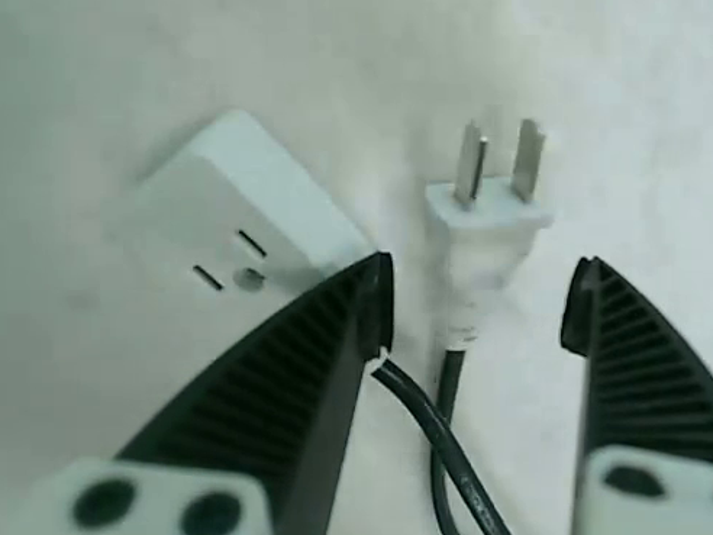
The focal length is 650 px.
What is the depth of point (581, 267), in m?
0.126
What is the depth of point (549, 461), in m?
0.164
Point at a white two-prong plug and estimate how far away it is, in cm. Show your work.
Position in the image: (490, 219)
Edge pixels: (442, 238), (543, 228)
Span in the image = √((543 - 442)² + (238 - 228)²) = 101 px
Actual span ≈ 2.1 cm
Depth = focal length × actual span / span in the image = 650 × 2.1 / 101 = 13.5 cm
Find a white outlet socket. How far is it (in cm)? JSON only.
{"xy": [232, 219], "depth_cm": 13.2}
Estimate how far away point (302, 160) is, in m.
0.130
